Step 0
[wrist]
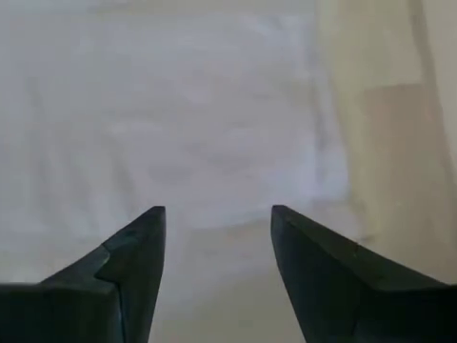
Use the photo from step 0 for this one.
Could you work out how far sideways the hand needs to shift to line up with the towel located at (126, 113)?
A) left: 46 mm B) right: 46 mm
A
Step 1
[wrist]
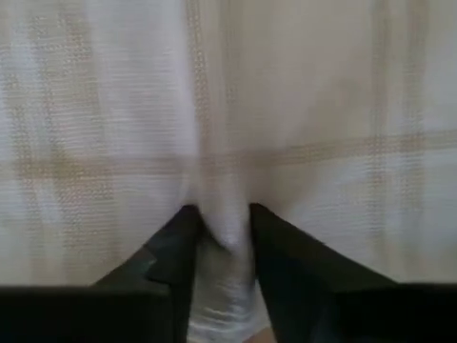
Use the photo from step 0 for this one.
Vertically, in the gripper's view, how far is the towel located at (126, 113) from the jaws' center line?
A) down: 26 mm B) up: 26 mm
B
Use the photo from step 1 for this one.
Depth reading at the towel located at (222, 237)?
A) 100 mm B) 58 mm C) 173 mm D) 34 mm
A
